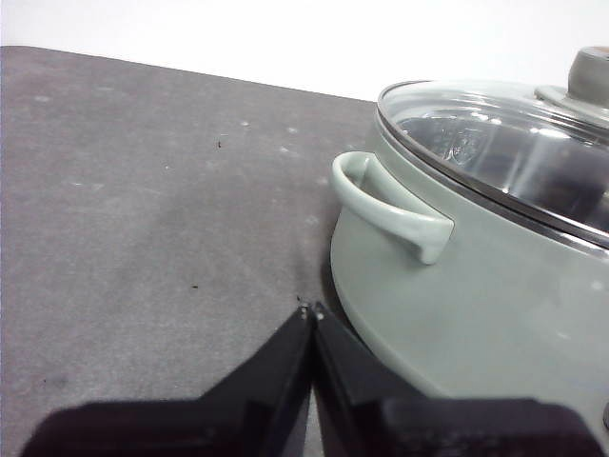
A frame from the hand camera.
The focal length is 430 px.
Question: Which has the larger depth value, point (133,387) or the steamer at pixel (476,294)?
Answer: Point (133,387)

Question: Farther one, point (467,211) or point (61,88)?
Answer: Point (61,88)

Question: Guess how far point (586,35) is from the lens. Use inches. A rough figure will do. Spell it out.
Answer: Thirty inches

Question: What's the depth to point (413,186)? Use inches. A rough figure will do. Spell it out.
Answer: Eight inches

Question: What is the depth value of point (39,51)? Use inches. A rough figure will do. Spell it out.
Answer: Twenty-six inches

